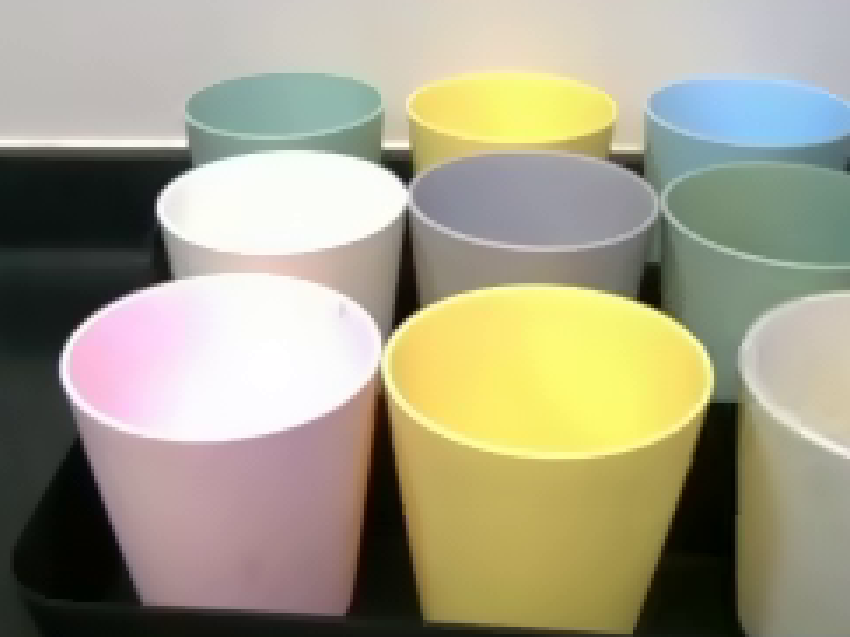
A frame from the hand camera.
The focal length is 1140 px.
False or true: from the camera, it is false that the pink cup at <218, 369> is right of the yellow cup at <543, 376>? true
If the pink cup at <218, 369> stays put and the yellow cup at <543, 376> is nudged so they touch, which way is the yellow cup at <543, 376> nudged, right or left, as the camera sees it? left
